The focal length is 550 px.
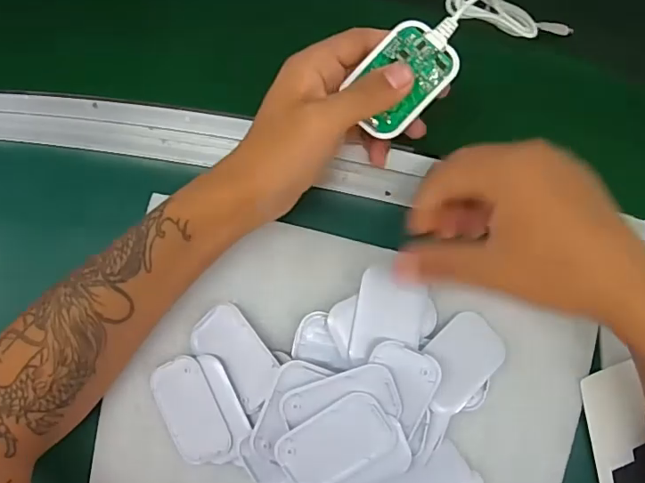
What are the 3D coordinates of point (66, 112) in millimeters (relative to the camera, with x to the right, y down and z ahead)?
(-204, -109, 397)

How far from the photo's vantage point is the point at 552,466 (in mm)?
345

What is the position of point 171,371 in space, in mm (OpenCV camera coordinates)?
(-102, 84, 350)

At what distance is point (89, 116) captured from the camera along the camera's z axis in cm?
39.5

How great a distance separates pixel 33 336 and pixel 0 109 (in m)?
0.23

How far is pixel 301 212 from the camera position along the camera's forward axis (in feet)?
1.29

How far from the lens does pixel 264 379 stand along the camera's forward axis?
33.9 centimetres

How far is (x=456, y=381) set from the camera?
0.35 meters

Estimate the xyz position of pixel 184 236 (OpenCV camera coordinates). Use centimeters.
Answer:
(-8.1, -0.4, 31.5)

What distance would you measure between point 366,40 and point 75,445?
0.34 m

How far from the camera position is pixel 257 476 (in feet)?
1.08

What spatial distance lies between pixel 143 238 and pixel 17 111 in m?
0.21

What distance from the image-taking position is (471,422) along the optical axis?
0.35 m

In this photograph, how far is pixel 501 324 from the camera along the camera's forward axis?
359 millimetres

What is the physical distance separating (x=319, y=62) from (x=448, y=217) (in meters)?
0.12

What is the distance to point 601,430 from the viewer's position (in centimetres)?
34.9
